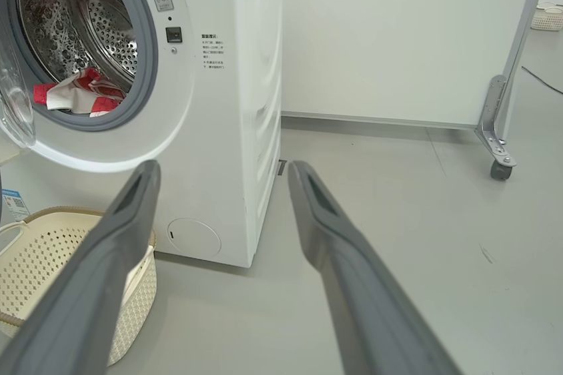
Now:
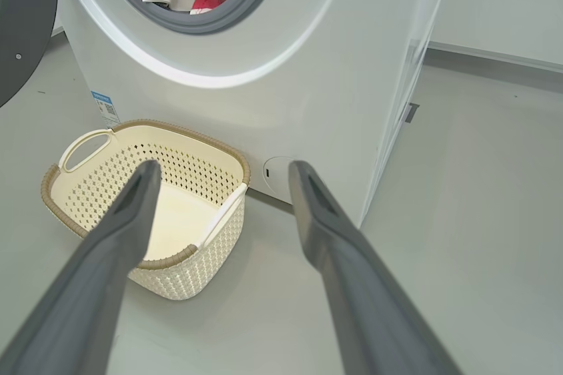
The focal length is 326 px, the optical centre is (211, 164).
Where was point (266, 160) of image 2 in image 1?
[168, 224]
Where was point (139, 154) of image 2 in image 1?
[53, 240]
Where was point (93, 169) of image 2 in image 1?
[8, 262]
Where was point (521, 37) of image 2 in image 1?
[347, 103]
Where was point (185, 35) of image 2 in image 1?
[87, 132]
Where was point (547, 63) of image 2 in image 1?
[369, 118]
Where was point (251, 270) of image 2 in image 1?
[170, 324]
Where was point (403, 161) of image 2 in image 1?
[281, 207]
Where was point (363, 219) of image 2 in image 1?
[255, 260]
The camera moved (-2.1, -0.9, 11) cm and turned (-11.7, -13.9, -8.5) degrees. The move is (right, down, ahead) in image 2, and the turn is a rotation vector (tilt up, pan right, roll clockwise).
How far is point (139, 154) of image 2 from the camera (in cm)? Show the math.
Same point in image 1: (53, 240)
Lens distortion: small
With the camera's turn undone = (53, 240) rotated by (11.7, 13.9, 8.5) degrees = (140, 153)
Parallax in x = 140 - 139 = 1 px, too small to triangulate
Estimated depth ≈ 60.0 cm
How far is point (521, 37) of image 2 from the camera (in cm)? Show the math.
Same point in image 1: (347, 103)
Lens distortion: too large to triangulate
Estimated depth ≈ 68.3 cm
